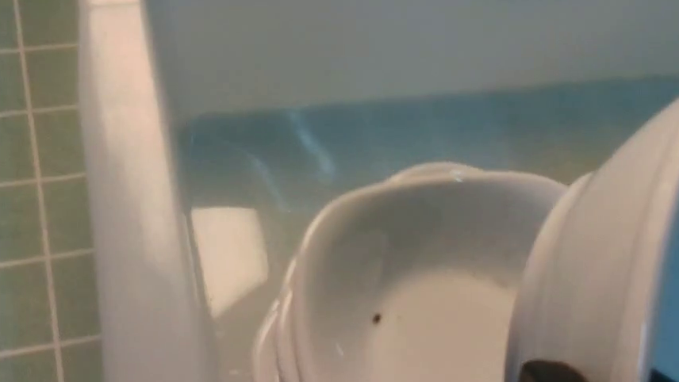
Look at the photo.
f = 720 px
I'd like to know the distance between the surface at (628, 122) and the surface at (322, 364). Reply in plain English. -> A straight line from the surface at (628, 122) to the surface at (322, 364) would be 34.1 cm long.
how about the surface at (570, 157), is it farther than 96 cm from the camera
Answer yes or no. -> no
What is the distance between the camera and the surface at (627, 54)? Reply in plain English. -> In camera coordinates, the surface at (627, 54) has a depth of 48.2 cm.
In terms of distance from the camera, does the surface at (541, 3) exceed the surface at (351, 216)? Answer yes or no. -> yes
Which is at less depth: the surface at (322, 364) or the surface at (628, 122)? Reply in plain English. -> Between the surface at (322, 364) and the surface at (628, 122), the one closer to the camera is the surface at (322, 364).
What distance separates the surface at (155, 223) from the camera? Reply in plain English. -> The camera depth at the surface at (155, 223) is 22.6 cm.
Estimate, in the real 3D scene, the distance from the surface at (351, 216) to the surface at (541, 3). Reply in plain English. -> Going straight from the surface at (351, 216) to the surface at (541, 3) covers 24.8 cm.
